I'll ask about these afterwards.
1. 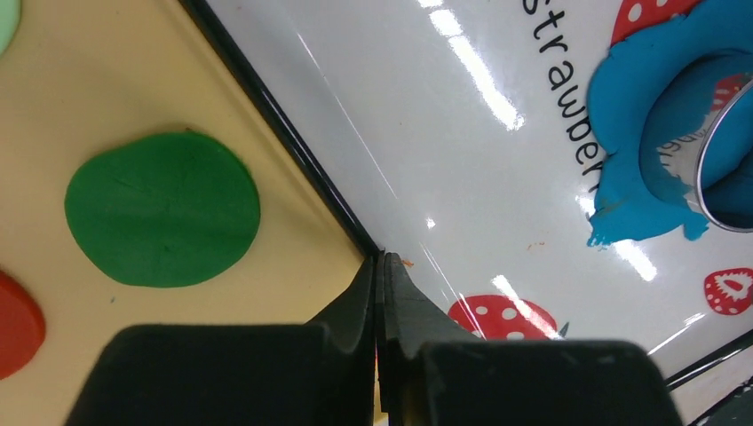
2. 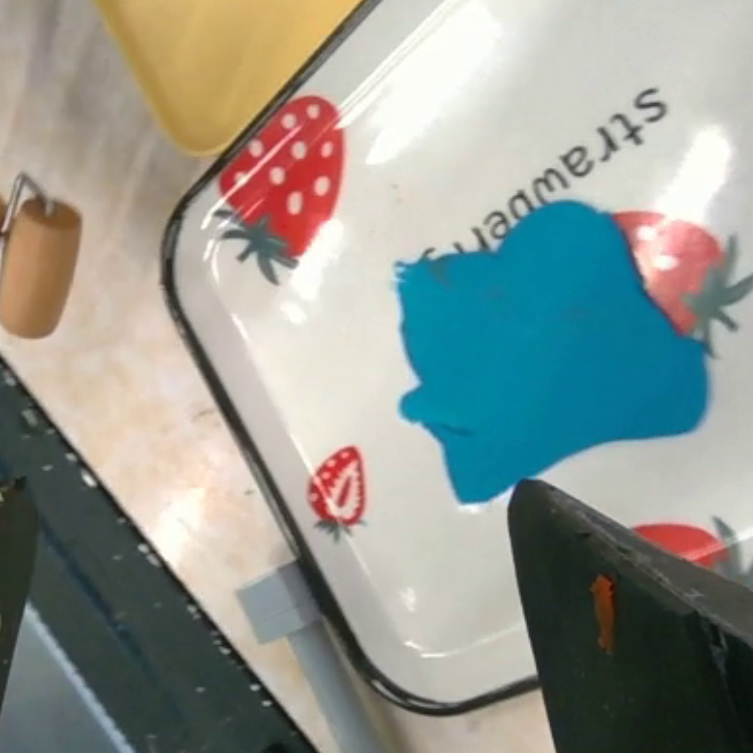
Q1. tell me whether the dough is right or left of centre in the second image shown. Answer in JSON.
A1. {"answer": "right"}

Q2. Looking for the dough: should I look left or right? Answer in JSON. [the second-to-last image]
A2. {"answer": "left"}

